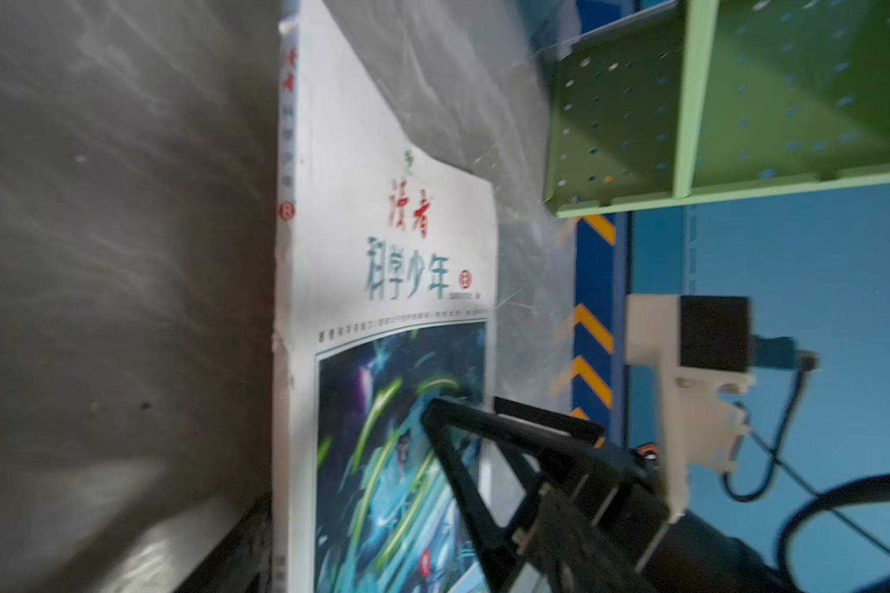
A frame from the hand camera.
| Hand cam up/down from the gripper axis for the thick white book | up |
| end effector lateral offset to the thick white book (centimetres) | left by 1.0 |
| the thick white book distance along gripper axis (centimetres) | 8.1 |
